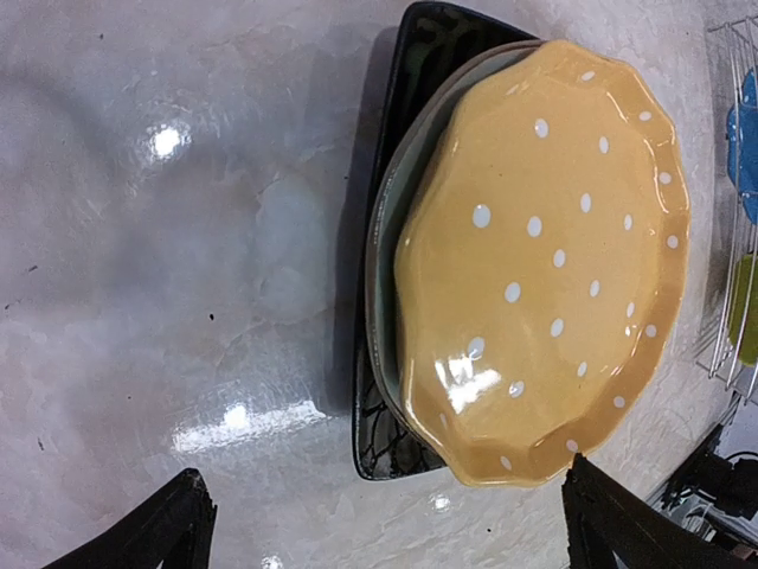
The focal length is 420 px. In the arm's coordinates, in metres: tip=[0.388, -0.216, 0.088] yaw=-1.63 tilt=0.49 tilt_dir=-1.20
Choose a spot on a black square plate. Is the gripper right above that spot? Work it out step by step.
Black square plate: at (409, 70)
Going straight down, the gripper lands at: (295, 368)
Error right in the image ≈ 0.036 m
Error up in the image ≈ 0.109 m
Image right, in the arm's axes = (cos(yaw), sin(yaw)) = (cos(-1.63), sin(-1.63)) = (-0.059, -0.998)
Image up, in the arm's axes = (-sin(yaw), cos(yaw)) = (0.998, -0.059)
Move = error right × image right + error up × image up = 0.036 × (-0.059, -0.998) + 0.109 × (0.998, -0.059) = (0.107, -0.042) m
New position = tip + move = (0.388, -0.216) + (0.107, -0.042) = (0.495, -0.258) m
Distance to move = √(0.107² + (-0.042)²) = 0.115 m
Lined up (within 0.02 m)? 0.115 ≥ 0.02, so no
